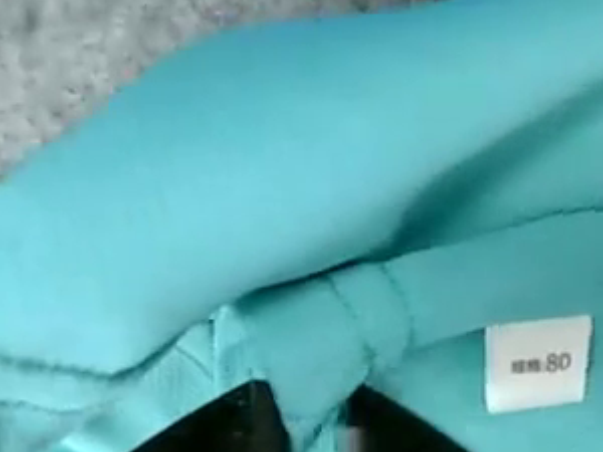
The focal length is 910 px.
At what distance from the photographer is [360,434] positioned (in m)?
0.120

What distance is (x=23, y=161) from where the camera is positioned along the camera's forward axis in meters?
0.142

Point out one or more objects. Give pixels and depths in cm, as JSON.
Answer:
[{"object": "small white size tag", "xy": [537, 364], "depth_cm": 14.8}]

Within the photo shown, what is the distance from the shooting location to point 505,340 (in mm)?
146

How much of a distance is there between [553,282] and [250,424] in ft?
0.179

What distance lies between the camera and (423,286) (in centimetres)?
14.3

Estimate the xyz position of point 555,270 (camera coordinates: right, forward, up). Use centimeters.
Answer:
(4.0, 14.3, -0.7)

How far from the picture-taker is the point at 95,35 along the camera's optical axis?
0.138m

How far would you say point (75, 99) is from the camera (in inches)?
5.56

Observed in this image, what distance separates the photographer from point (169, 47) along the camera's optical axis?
138 millimetres

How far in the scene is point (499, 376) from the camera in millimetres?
149

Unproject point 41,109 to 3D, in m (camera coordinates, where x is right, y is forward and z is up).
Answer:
(-0.040, 0.142, 0.018)

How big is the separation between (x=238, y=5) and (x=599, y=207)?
6.4 cm

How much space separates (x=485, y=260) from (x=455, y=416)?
2.9 centimetres
